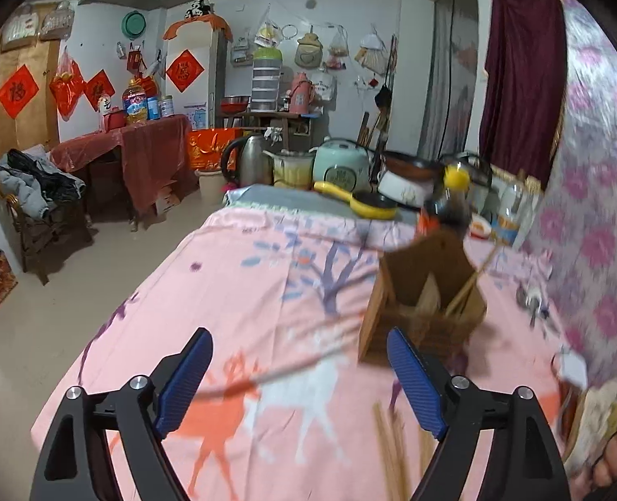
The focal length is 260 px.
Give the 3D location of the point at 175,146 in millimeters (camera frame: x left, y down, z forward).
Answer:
(1038, -836, 1685)

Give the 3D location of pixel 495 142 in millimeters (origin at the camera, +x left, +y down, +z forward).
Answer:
(-828, -490, 828)

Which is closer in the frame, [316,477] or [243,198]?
[316,477]

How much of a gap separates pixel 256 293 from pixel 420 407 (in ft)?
1.275

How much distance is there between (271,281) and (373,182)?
77.8 cm

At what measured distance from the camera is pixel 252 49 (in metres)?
1.848

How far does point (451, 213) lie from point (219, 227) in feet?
1.743

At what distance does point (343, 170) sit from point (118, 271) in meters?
1.351

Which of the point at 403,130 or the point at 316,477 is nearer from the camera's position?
the point at 316,477

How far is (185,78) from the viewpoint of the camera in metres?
1.772

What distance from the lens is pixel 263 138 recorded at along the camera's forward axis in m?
0.952

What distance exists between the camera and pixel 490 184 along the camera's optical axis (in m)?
0.814

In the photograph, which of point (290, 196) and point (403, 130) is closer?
point (290, 196)

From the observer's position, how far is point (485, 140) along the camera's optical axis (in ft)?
2.831

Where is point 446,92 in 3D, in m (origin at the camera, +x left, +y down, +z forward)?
(-1.238, -1.434, 1.715)

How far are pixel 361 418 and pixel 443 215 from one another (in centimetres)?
28.0

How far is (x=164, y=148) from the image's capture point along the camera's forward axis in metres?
1.558

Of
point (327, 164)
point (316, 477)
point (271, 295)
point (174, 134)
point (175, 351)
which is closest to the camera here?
point (316, 477)

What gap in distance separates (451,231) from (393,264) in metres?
0.089

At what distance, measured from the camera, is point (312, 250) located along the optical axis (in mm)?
572

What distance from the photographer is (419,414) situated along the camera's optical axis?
7.3cm

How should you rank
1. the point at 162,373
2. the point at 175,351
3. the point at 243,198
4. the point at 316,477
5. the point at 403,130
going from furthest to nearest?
the point at 403,130 > the point at 243,198 > the point at 175,351 > the point at 316,477 > the point at 162,373

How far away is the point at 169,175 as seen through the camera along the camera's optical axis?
172.3 cm
